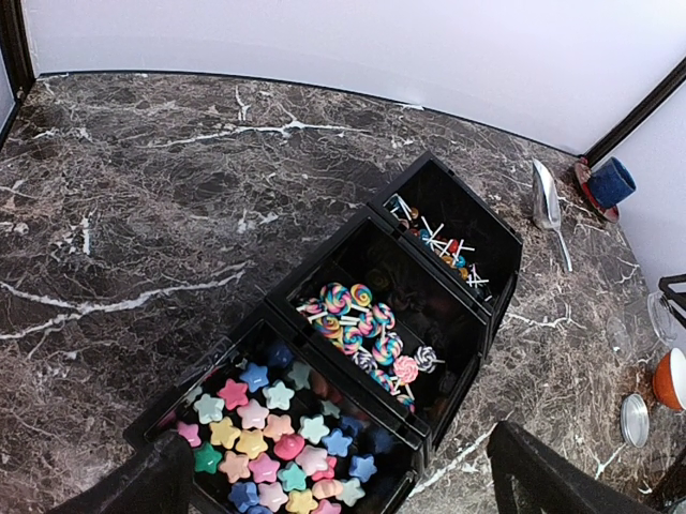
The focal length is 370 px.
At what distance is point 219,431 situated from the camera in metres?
0.235

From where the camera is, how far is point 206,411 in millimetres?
238

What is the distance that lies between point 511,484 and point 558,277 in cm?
49.4

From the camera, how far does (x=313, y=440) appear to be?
25.5cm

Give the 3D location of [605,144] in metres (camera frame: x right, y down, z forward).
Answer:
(0.697, -0.295, 0.737)

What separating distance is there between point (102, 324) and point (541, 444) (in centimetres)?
29.6

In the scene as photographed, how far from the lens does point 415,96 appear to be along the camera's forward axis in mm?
564

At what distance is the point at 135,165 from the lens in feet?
1.074

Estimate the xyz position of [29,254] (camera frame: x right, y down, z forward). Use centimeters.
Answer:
(-26.9, -0.4, 24.8)

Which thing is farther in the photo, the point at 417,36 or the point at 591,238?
the point at 591,238

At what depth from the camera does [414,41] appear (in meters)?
0.467

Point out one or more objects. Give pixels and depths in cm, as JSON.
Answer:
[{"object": "candies", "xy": [273, 428], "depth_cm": 25.0}]

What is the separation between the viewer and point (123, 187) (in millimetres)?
312

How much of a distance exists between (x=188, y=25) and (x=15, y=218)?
31.0 centimetres

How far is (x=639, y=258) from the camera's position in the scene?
26.67 inches

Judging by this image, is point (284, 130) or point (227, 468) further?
point (284, 130)

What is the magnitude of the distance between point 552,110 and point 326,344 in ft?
2.331

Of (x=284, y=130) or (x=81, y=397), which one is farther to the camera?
(x=284, y=130)
